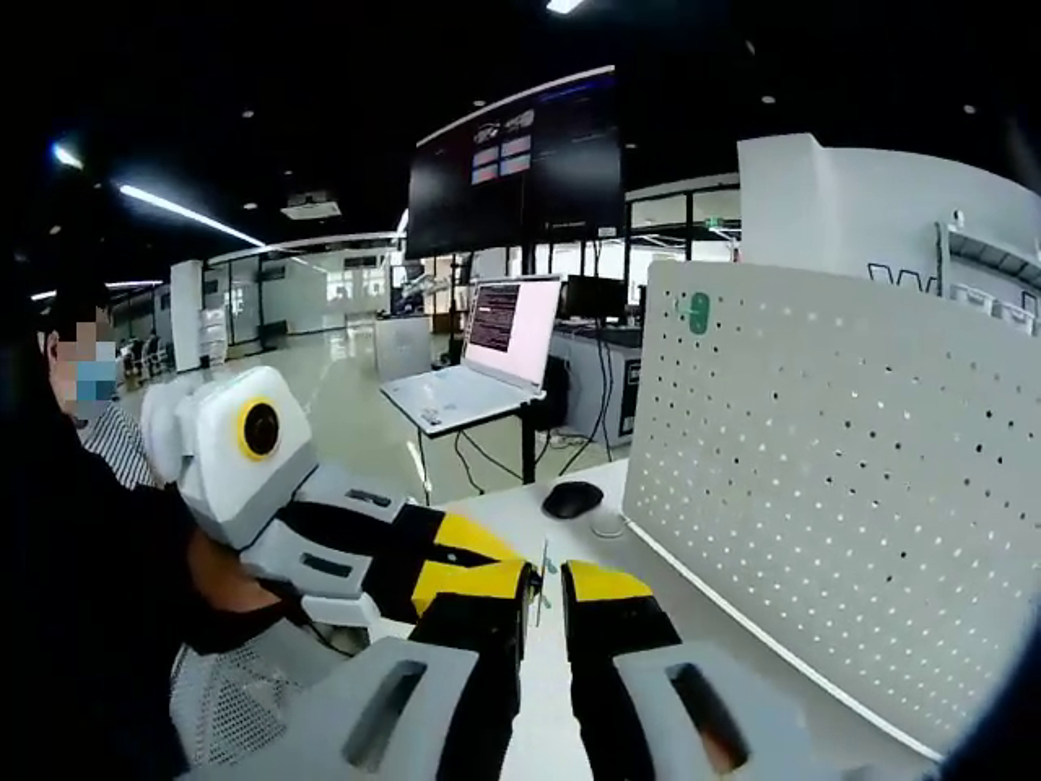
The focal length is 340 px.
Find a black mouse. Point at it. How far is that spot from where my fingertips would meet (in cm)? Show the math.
Where the fingertips would meet: pixel (568, 539), depth ≈ 12.8 cm
Black mouse: pixel (570, 500), depth ≈ 52.0 cm
Forward = object depth - fingertip depth = 52.0 - 12.8 = 39.2 cm
Right of the fingertips ≈ 3.6 cm
Down from the fingertips ≈ 10.3 cm
Total distance = √(forward² + right² + down²) = √(39.2² + 3.6² + 10.3²) = 40.7 cm
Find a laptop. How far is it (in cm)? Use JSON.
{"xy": [500, 373], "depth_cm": 79.0}
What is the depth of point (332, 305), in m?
5.092
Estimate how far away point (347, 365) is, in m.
4.533
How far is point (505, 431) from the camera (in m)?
2.771
